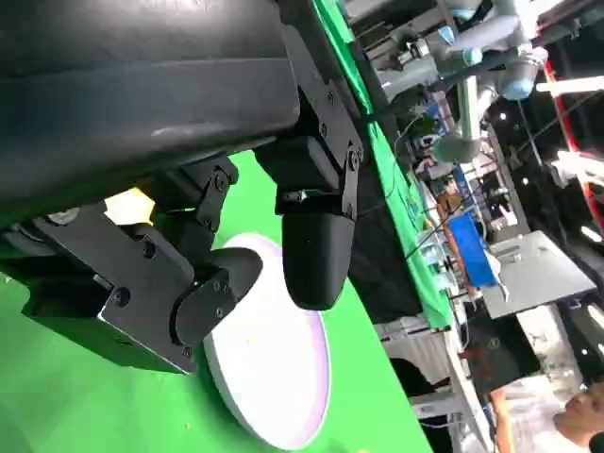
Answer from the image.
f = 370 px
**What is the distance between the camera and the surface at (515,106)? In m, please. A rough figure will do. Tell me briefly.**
The surface at (515,106) has a depth from the camera of 5.06 m.

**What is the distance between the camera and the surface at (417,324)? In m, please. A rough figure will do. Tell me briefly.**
The surface at (417,324) has a depth from the camera of 1.21 m.

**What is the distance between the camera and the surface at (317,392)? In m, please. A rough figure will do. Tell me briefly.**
The surface at (317,392) has a depth from the camera of 0.39 m.

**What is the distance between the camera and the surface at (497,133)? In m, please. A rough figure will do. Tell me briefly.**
The surface at (497,133) has a depth from the camera of 5.17 m.

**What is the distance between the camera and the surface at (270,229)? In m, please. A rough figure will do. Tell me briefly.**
The surface at (270,229) has a depth from the camera of 0.48 m.

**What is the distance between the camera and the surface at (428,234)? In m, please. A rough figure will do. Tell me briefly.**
The surface at (428,234) has a depth from the camera of 1.13 m.

